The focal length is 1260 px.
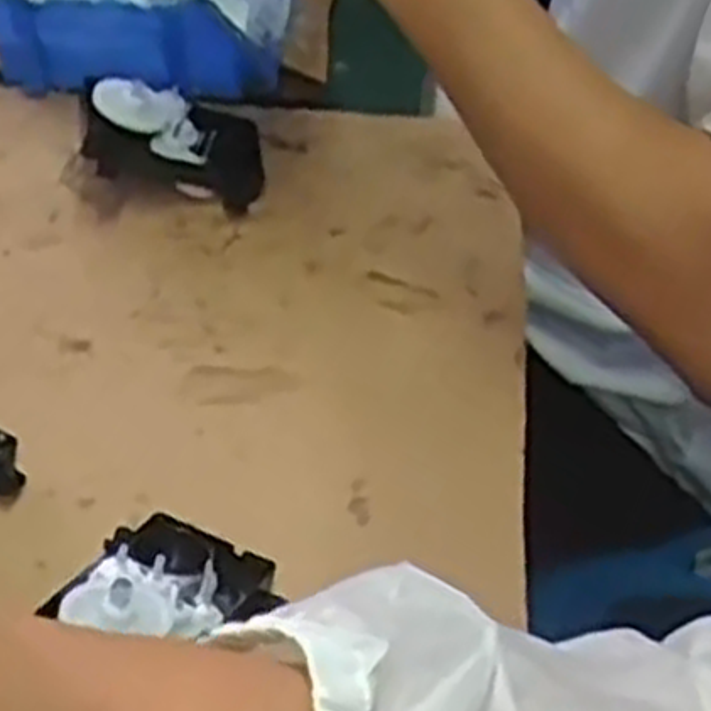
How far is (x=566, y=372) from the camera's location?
83.2cm

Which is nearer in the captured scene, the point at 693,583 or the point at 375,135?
the point at 375,135

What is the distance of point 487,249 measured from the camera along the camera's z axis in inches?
28.69

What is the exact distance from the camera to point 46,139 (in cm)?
76.9

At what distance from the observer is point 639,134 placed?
53.2cm

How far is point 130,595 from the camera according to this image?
478 millimetres

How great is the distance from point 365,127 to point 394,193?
0.228 ft

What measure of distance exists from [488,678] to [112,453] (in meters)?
0.340

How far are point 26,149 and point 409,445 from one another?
0.309 meters

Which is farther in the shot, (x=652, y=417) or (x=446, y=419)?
(x=652, y=417)

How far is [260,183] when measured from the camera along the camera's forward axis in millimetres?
751

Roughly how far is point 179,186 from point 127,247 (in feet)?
0.175

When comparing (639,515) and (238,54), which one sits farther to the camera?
(639,515)

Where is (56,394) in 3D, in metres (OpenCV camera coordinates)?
(-0.145, 0.019, 0.621)

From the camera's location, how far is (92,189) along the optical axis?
0.735m

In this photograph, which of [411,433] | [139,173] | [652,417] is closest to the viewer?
[411,433]

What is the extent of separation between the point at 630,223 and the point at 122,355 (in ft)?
0.865

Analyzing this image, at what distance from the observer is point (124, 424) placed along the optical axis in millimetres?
612

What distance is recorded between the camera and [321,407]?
634mm

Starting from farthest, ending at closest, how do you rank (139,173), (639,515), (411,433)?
(639,515)
(139,173)
(411,433)

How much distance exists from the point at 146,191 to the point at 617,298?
0.987ft

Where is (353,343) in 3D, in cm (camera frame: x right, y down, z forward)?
(-0.1, -0.6, 66.8)

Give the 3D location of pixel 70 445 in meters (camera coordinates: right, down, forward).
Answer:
(-0.134, 0.042, 0.600)
